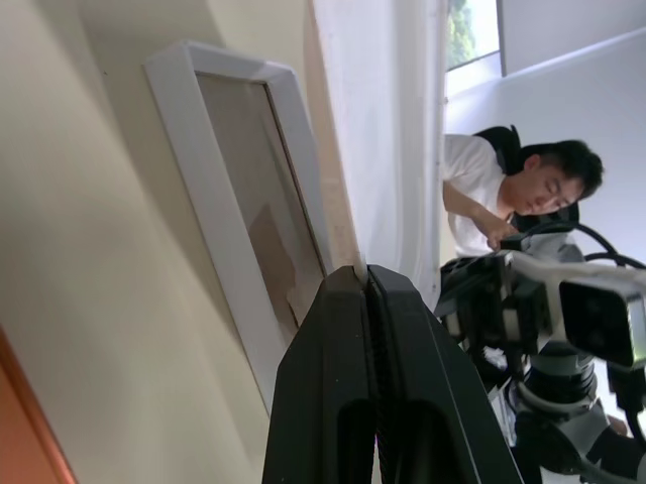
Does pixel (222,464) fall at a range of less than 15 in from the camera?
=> yes
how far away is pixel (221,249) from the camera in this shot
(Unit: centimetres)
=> approximately 18.3 cm
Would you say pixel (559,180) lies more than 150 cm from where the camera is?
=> no
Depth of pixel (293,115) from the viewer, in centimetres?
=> approximately 26.3 cm
